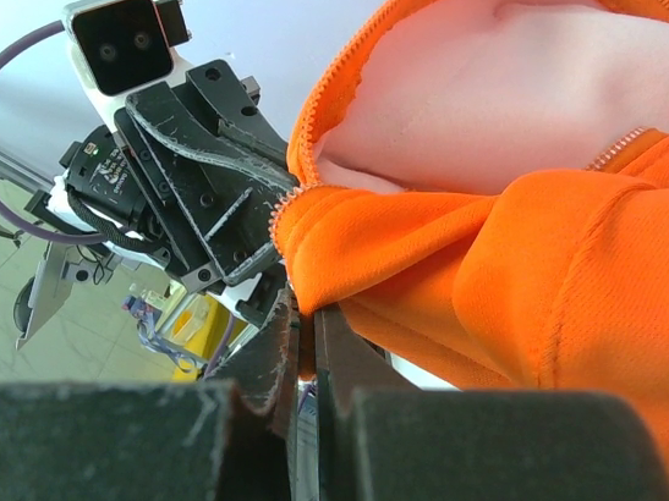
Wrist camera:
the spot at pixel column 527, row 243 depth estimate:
0.12 meters.
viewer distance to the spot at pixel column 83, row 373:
2.57 meters.
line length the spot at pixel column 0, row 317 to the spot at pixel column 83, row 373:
0.52 meters.
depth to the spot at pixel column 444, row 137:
0.18 meters.
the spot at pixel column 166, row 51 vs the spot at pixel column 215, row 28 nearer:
The spot at pixel column 166, row 51.
